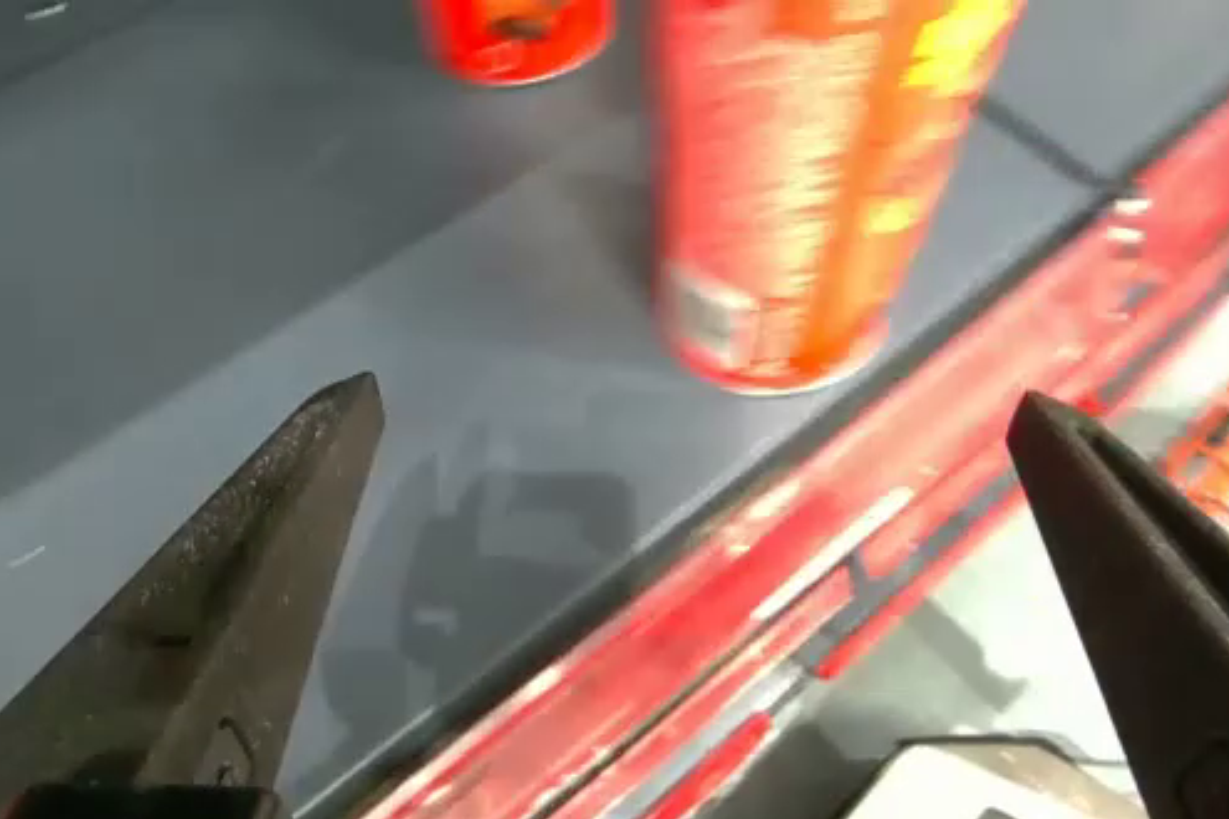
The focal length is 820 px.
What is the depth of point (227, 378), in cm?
23.1
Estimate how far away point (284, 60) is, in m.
0.28
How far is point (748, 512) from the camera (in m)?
0.22
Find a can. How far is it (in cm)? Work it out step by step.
Position in the image: (507, 40)
Opposite edges: (428, 43), (604, 43)
Size in pixels = 604 - 428 = 176 px
Actual size ≈ 6.1 cm
Distance from the camera = focal length * actual size / size in pixels = 820 * 6.1 / 176 = 28.4 cm
